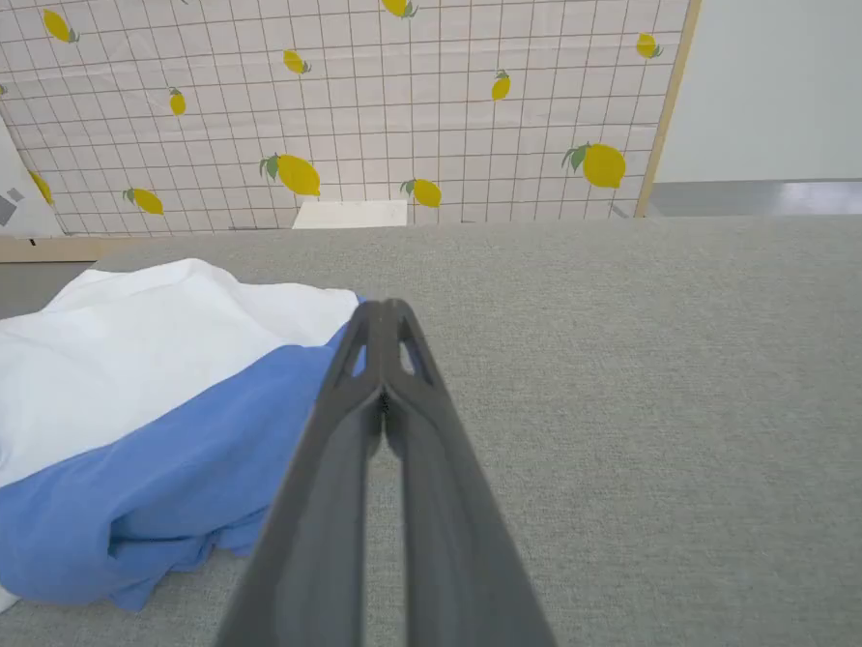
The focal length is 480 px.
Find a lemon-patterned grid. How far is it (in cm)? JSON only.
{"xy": [338, 79], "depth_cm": 85.7}
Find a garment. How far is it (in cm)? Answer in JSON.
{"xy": [80, 461], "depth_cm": 19.7}
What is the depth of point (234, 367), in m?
0.23
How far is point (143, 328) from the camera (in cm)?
24.2
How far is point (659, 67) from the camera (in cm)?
79.3
